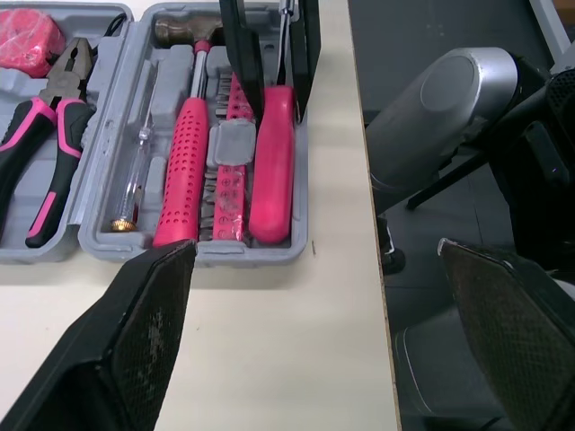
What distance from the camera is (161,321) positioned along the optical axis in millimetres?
73

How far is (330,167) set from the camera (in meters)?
0.224

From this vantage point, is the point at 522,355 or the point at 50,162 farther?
the point at 50,162

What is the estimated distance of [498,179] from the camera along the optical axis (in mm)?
308

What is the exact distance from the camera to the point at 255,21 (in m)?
0.259

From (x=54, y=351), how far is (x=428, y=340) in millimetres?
320

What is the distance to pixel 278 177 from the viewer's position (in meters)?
0.187

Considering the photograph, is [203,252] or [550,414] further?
[203,252]

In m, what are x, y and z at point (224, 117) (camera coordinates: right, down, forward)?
(-0.043, -0.064, 0.226)

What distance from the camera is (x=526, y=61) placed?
1.017 ft

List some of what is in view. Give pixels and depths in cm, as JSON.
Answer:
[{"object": "hammer", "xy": [181, 165], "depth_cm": 20.1}]

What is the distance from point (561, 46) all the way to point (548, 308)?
1.511m

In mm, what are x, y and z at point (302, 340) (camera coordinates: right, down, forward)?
(5, 63, 179)

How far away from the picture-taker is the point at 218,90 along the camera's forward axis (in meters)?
0.238

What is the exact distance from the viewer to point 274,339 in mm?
178

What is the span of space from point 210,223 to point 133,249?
4.1cm

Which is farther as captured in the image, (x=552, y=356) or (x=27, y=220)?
(x=27, y=220)

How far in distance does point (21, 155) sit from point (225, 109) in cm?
12.6
